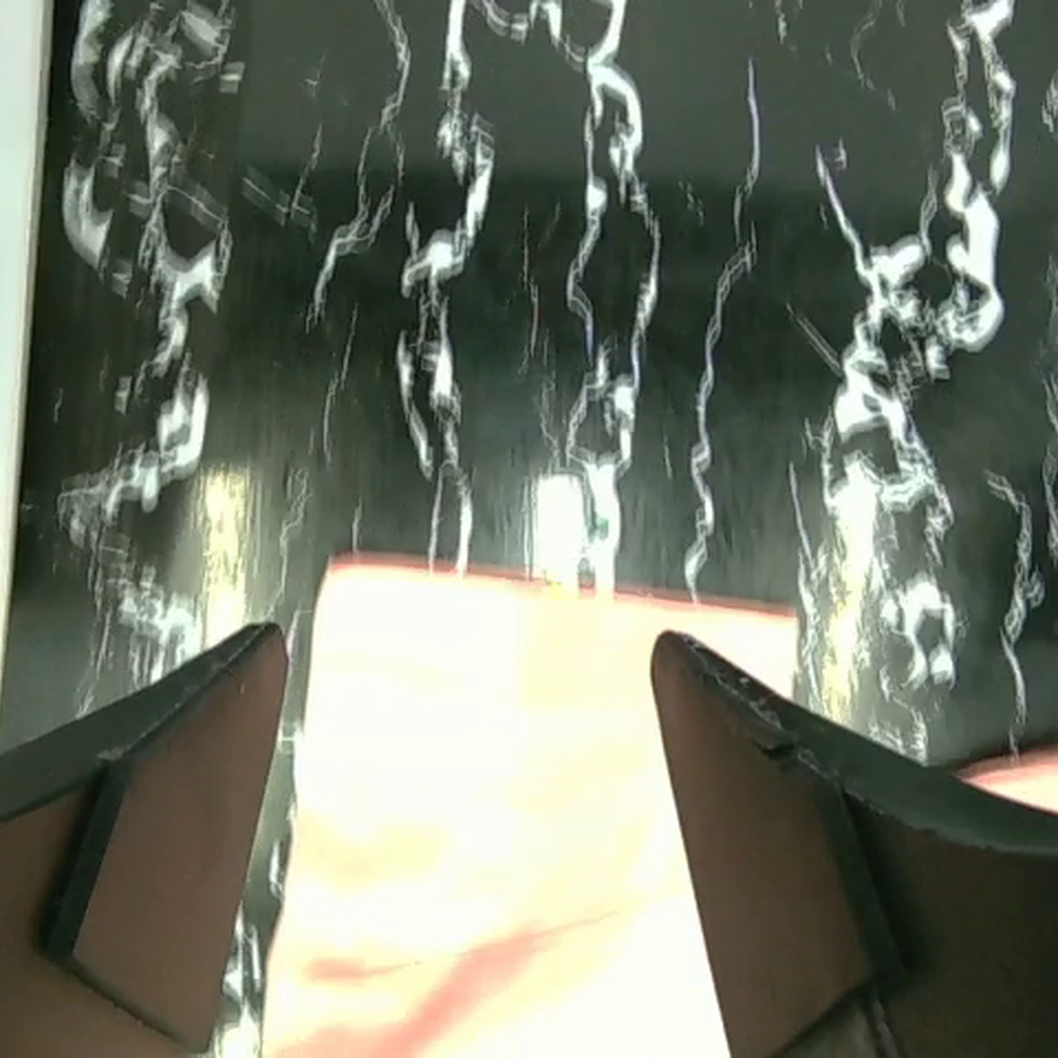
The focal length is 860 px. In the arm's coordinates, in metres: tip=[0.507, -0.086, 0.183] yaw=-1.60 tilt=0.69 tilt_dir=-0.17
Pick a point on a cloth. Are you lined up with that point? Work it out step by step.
Cloth: at (488, 887)
Going straight down, the gripper lands at: (422, 510)
Error right in the image ≈ 0.027 m
Error up in the image ≈ -0.154 m
Image right, in the arm's axes = (cos(yaw), sin(yaw)) = (cos(-1.60), sin(-1.60)) = (-0.029, -1.000)
Image up, in the arm's axes = (-sin(yaw), cos(yaw)) = (1.000, -0.029)
Move = error right × image right + error up × image up = 0.027 × (-0.029, -1.000) + (-0.154) × (1.000, -0.029) = (-0.155, -0.023) m
Target = tip + move = (0.507, -0.086) + (-0.155, -0.023) = (0.352, -0.109) m
Length of the move = √((-0.155)² + (-0.023)²) = 0.157 m
Lined up (within 0.02 m)? 0.157 ≥ 0.02, so no
